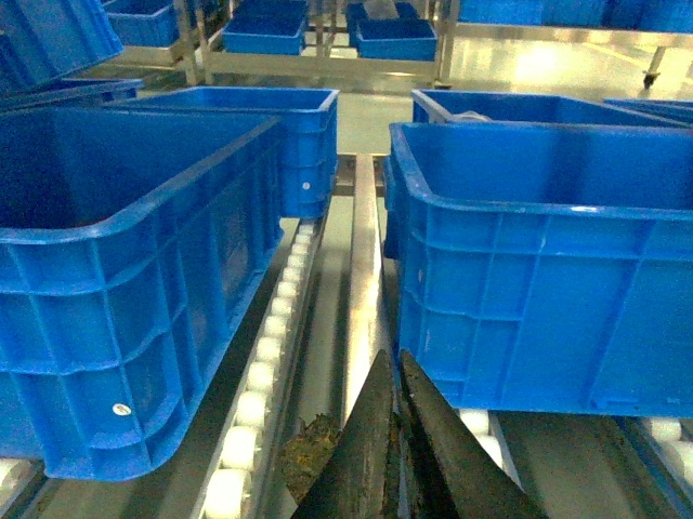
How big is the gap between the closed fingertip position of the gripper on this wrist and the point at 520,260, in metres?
0.192

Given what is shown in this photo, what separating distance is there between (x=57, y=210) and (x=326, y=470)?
0.690 metres

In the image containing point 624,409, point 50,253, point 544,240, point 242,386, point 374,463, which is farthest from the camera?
point 242,386

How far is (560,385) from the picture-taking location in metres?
0.315

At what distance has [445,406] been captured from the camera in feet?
0.269

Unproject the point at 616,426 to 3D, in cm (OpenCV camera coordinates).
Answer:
(21.6, 13.1, 36.2)

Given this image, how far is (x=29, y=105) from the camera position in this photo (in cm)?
65.5

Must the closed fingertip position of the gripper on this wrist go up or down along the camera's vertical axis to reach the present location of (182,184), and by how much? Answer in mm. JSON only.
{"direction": "up", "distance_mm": 76}

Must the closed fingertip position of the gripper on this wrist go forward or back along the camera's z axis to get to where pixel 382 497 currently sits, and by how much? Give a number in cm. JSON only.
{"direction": "back", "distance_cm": 3.8}

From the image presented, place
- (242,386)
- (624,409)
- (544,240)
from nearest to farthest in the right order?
(544,240)
(624,409)
(242,386)

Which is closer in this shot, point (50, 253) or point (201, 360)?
point (50, 253)

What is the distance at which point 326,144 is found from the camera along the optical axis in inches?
26.75

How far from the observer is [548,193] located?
0.586 meters

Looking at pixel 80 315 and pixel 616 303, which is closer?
pixel 80 315

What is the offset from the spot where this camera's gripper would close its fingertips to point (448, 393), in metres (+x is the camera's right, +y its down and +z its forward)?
(0.059, 0.069, 0.221)

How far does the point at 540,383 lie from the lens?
1.030ft

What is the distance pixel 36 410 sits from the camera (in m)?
0.246

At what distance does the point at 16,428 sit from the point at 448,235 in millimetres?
285

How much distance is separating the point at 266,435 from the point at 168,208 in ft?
0.589

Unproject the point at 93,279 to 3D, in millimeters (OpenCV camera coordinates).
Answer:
(-129, 5, 214)

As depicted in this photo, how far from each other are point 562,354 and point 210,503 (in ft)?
0.823

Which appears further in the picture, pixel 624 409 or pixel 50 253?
pixel 624 409

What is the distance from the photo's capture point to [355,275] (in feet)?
1.608

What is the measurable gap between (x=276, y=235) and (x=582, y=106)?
0.669 m

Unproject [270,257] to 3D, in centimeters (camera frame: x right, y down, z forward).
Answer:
(-10.7, -1.4, 54.3)

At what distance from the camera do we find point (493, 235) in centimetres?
25.9

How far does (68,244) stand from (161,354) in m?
0.103
